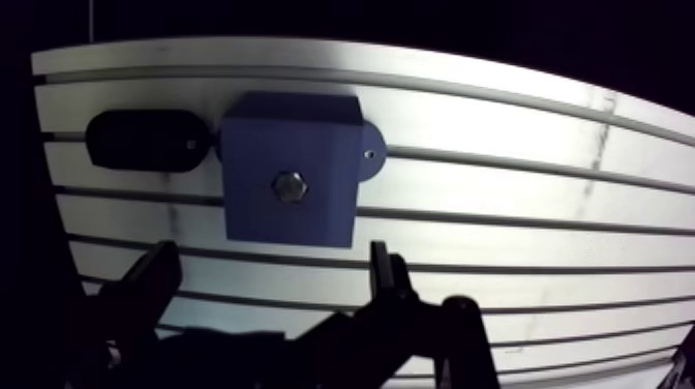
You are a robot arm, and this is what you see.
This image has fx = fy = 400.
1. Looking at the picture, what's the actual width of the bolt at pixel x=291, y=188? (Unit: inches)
~0.7 in
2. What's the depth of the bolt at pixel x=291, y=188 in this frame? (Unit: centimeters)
~21.0 cm
